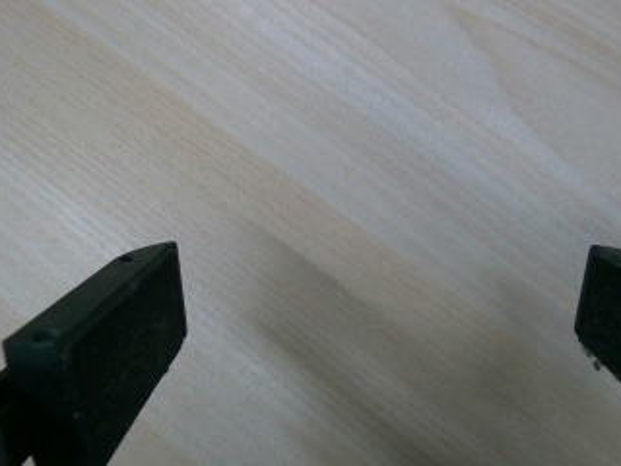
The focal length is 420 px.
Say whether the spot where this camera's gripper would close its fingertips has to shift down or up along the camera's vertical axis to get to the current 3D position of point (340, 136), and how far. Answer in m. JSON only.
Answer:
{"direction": "up", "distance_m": 0.035}

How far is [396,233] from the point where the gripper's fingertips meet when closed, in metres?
0.012

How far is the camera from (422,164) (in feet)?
0.393

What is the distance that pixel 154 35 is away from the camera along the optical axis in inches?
5.47

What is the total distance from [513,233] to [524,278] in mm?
13

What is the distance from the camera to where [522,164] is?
115 mm

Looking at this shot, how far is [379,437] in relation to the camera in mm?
114

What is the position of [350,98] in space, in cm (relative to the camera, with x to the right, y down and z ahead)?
(1.2, -4.0, 12.6)

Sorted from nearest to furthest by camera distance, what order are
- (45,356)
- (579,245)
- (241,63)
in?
(45,356)
(579,245)
(241,63)

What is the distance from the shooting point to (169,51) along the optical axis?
13.7 centimetres

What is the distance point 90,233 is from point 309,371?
7.9cm

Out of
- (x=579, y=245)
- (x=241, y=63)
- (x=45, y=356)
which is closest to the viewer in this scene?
(x=45, y=356)

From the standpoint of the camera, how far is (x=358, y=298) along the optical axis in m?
0.119

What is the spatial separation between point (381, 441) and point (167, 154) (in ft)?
0.343

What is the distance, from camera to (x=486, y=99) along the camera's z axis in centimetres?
11.9

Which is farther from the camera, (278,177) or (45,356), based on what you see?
(278,177)

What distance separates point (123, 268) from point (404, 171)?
0.256 feet

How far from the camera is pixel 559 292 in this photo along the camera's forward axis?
110mm

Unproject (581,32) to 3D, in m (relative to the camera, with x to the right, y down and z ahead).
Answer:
(0.079, -0.059, 0.116)

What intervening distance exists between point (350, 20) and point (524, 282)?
9.3 centimetres

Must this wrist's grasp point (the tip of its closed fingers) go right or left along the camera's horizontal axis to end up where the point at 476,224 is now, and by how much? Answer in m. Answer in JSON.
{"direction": "right", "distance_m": 0.029}

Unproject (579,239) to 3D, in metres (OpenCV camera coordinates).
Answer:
(0.074, 0.002, 0.110)

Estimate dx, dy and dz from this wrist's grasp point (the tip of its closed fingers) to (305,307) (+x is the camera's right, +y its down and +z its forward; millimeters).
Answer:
(-19, 15, 10)

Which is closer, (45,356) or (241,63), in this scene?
(45,356)

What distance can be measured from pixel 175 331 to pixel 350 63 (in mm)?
90

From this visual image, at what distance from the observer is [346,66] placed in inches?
5.00

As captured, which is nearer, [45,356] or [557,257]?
[45,356]
